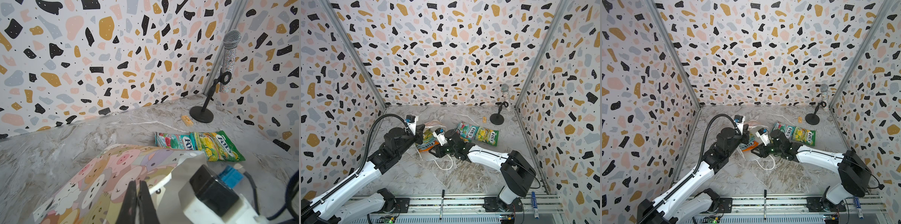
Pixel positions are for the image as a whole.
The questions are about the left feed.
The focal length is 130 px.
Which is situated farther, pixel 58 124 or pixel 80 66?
pixel 58 124

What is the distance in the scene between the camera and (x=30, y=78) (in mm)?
390

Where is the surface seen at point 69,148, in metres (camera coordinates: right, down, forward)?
(-0.295, 0.123, 0.429)

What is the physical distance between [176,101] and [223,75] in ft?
0.862

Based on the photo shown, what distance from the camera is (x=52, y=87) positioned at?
17.25 inches

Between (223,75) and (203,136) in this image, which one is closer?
(203,136)

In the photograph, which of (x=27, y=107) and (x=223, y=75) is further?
(x=223, y=75)

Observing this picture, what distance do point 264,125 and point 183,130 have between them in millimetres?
416

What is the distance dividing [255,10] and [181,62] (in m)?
0.360

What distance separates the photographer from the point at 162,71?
646 millimetres

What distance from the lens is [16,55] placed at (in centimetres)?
34.7

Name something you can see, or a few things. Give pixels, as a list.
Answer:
- creased paper bag (117, 168)

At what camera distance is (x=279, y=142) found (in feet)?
2.025

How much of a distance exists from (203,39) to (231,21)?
160 millimetres

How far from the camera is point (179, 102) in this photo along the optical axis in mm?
745

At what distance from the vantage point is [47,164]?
37.4cm

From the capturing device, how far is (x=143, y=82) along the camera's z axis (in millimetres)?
623

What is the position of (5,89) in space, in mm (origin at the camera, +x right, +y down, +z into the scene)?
(-466, -68, 371)
